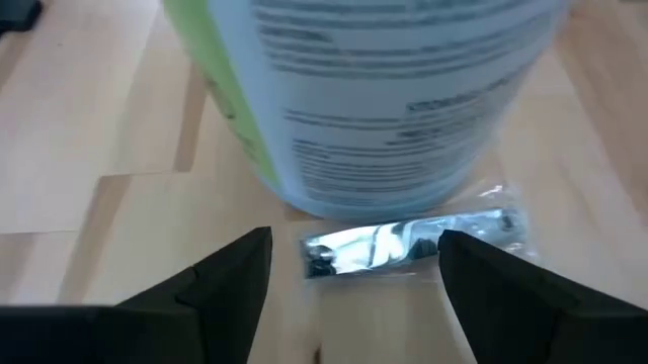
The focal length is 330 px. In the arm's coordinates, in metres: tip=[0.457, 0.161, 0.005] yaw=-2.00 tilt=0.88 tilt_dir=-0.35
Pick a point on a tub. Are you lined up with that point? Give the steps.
Tub: at (385, 91)
Spot straight below the gripper: (356, 251)
Error right in the picture ≈ 0.007 m
Error up in the picture ≈ 0.011 m
Picture right, in the arm's axes = (cos(yaw), sin(yaw)) = (cos(-2.00), sin(-2.00)) = (-0.416, -0.909)
Picture up, in the arm's axes = (-sin(yaw), cos(yaw)) = (0.909, -0.416)
Move = error right × picture right + error up × picture up = 0.007 × (-0.416, -0.909) + 0.011 × (0.909, -0.416) = (0.007, -0.011) m
New position = tip + move = (0.457, 0.161) + (0.007, -0.011) = (0.464, 0.150) m
Distance to move = √(0.007² + (-0.011)²) = 0.013 m
Lined up (within 0.02 m)? 0.013 < 0.02, so yes
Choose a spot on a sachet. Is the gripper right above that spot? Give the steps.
Sachet: at (411, 241)
Spot straight below the gripper: (356, 251)
Error right in the picture ≈ 0.020 m
Error up in the picture ≈ 0.004 m
Picture right, in the arm's axes = (cos(yaw), sin(yaw)) = (cos(-2.00), sin(-2.00)) = (-0.416, -0.909)
Picture up, in the arm's axes = (-sin(yaw), cos(yaw)) = (0.909, -0.416)
Move = error right × picture right + error up × picture up = 0.020 × (-0.416, -0.909) + 0.004 × (0.909, -0.416) = (-0.005, -0.020) m
New position = tip + move = (0.457, 0.161) + (-0.005, -0.020) = (0.452, 0.141) m
Distance to move = √((-0.005)² + (-0.020)²) = 0.021 m
Lined up (within 0.02 m)? 0.021 ≥ 0.02, so no
